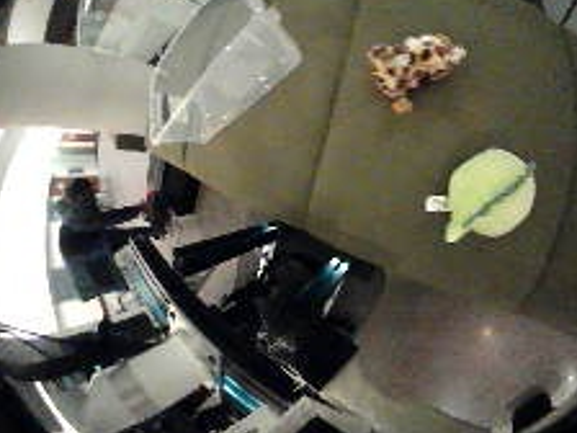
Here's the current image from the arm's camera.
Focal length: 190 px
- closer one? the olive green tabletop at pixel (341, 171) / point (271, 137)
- The olive green tabletop at pixel (341, 171)
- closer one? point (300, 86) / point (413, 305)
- Point (300, 86)
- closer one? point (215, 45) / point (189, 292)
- Point (189, 292)
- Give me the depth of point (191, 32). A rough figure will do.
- ~374 millimetres
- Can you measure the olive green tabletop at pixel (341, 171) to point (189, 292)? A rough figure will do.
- ~385 millimetres
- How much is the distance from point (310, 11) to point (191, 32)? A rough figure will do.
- ~351 millimetres
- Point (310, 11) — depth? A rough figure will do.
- ~330 millimetres
